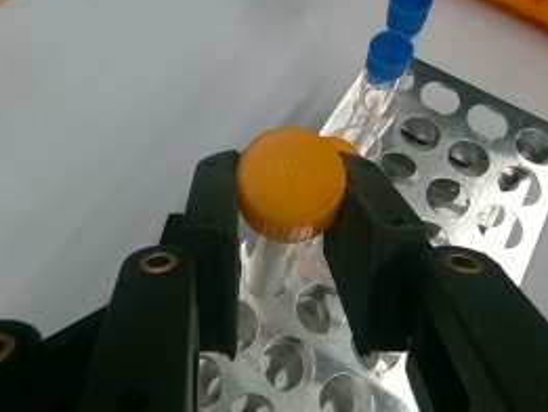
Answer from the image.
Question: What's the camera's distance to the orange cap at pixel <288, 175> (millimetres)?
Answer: approximately 93 mm

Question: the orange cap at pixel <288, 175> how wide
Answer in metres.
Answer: approximately 0.021 m

